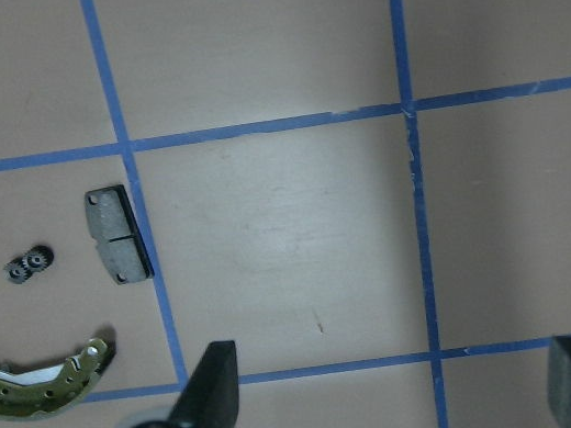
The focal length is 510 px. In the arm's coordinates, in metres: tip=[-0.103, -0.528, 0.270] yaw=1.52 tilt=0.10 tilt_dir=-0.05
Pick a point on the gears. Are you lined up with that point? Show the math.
Gears: pixel (28, 263)
Spot straight below the gripper: (366, 164)
Error right in the picture ≈ -0.297 m
Error up in the picture ≈ -0.081 m
Picture right, in the arm's axes = (cos(yaw), sin(yaw)) = (cos(1.52), sin(1.52)) = (0.051, 0.999)
Picture up, in the arm's axes = (-sin(yaw), cos(yaw)) = (-0.999, 0.051)
Move = error right × picture right + error up × picture up = -0.297 × (0.051, 0.999) + (-0.081) × (-0.999, 0.051) = (0.066, -0.301) m
Goal = tip + move = (-0.103, -0.528) + (0.066, -0.301) = (-0.037, -0.829) m
Length of the move = √(0.066² + (-0.301)²) = 0.308 m
Lined up (within 0.02 m)? 0.308 ≥ 0.02, so no
